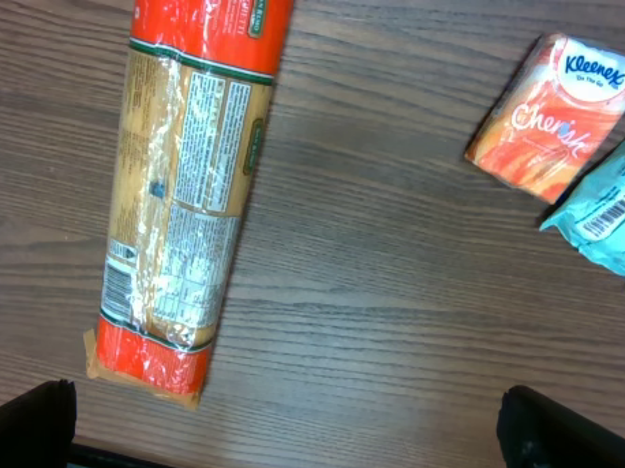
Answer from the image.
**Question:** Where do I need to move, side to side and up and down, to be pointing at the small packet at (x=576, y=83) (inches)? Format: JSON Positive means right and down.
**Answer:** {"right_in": 5.5, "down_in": -2.1}

